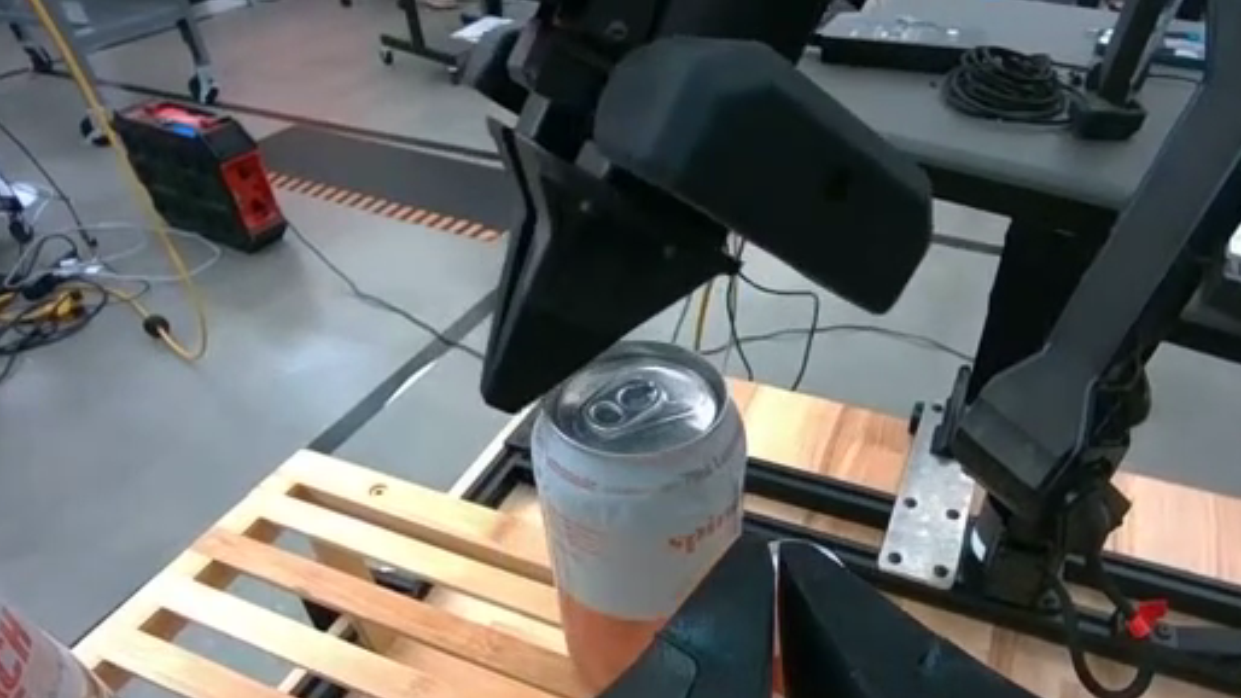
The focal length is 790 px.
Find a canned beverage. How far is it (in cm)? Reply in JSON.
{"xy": [638, 428], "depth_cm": 21.9}
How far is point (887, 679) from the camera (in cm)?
6.6
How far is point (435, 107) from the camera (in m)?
3.585
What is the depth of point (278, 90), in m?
3.748
